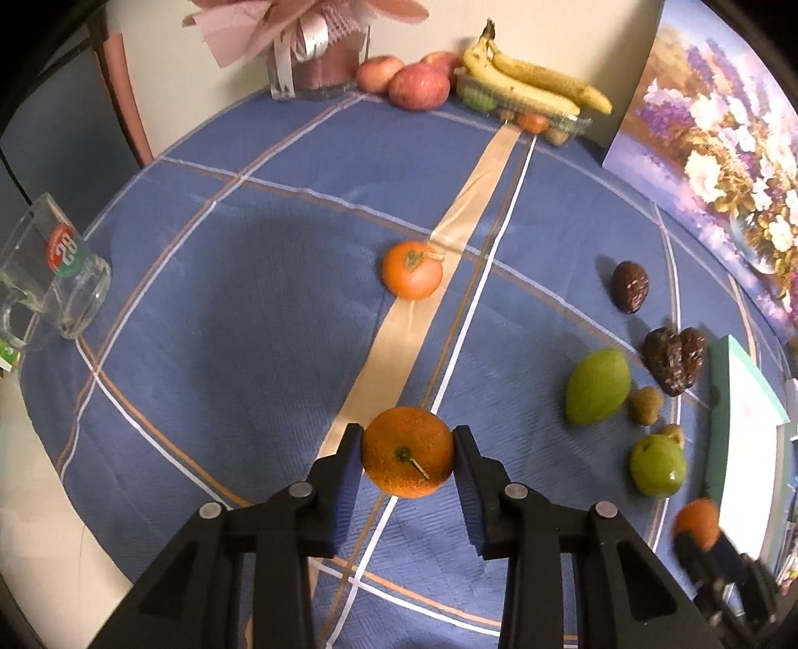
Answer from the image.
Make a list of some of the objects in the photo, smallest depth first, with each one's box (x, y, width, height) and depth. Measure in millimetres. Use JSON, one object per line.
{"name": "green fruit", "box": [566, 348, 65, 77], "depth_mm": 144}
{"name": "green fruit", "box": [629, 387, 35, 39], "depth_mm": 154}
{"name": "dried brown date", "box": [611, 261, 38, 53], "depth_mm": 187}
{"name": "clear plastic fruit container", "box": [457, 69, 136, 77], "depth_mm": 281}
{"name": "green fruit", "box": [458, 81, 40, 33], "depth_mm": 294}

